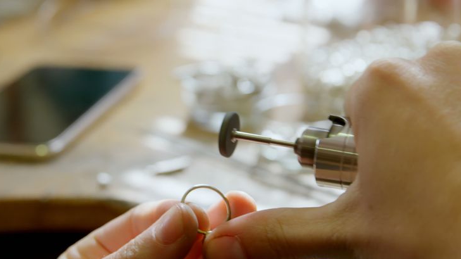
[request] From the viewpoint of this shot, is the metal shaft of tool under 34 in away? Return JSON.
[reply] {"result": true}
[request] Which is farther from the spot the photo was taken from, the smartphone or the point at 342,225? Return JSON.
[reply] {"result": "smartphone"}
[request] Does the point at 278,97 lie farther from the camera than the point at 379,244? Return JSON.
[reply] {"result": true}
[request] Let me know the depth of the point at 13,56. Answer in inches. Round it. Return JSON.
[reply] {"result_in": 31}
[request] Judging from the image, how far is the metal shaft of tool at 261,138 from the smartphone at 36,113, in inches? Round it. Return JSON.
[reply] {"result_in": 11}
